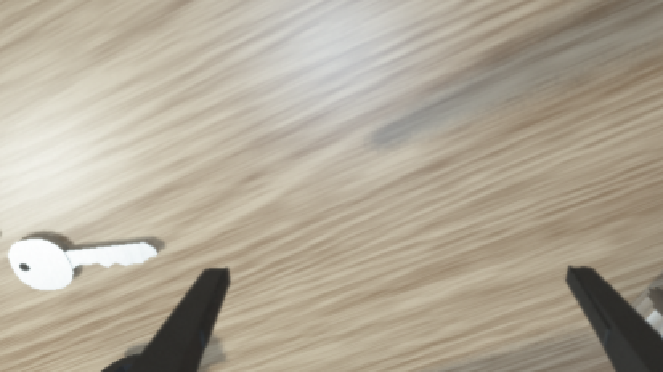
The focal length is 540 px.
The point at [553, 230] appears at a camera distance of 7 in.
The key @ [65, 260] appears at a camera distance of 8 in.
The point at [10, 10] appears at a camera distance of 7 in.
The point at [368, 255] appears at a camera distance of 8 in.
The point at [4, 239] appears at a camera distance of 8 in.
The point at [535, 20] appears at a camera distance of 6 in.
